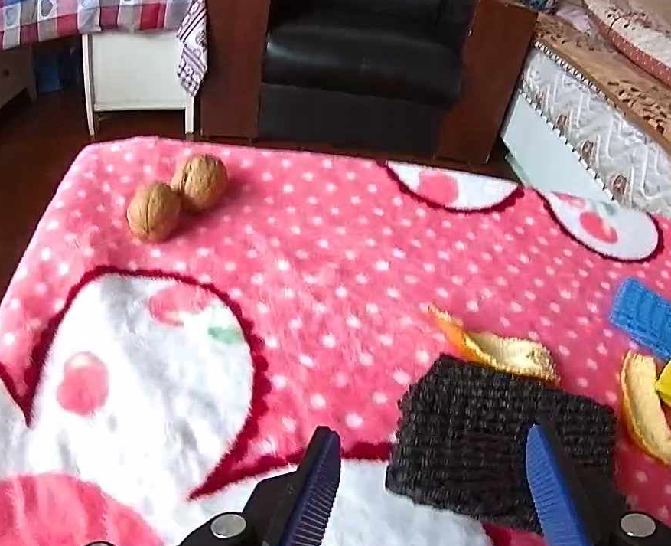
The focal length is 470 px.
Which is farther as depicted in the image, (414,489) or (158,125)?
(158,125)

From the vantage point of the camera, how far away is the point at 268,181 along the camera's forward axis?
1.024 ft

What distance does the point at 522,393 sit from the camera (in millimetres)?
184

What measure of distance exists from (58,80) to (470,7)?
5.368 feet

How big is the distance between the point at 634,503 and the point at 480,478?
8.9 centimetres

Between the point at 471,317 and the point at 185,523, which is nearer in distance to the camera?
the point at 185,523

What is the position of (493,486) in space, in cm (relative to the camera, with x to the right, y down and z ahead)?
(5.5, 7.8, 15.2)

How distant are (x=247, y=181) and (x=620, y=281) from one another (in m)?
0.268

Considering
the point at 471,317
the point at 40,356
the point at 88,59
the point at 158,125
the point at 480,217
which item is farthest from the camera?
the point at 158,125

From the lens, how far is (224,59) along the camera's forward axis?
1.204 meters

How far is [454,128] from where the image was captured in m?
1.348

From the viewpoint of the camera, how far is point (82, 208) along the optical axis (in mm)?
262

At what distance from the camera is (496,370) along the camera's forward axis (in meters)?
0.194

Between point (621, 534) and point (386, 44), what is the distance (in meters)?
1.341

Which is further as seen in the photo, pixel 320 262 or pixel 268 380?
pixel 320 262

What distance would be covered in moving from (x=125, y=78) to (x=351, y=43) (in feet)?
2.315

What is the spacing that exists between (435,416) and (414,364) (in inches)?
1.83

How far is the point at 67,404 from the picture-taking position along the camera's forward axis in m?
0.180

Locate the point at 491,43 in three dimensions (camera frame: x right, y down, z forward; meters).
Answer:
(0.405, -0.658, 1.165)

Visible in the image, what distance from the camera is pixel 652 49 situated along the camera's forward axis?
97.3cm

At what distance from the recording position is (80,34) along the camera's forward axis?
1.141 metres

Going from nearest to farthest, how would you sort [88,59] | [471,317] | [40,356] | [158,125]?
[40,356] → [471,317] → [88,59] → [158,125]

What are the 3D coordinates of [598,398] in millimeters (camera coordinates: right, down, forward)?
(137, 65, 213)
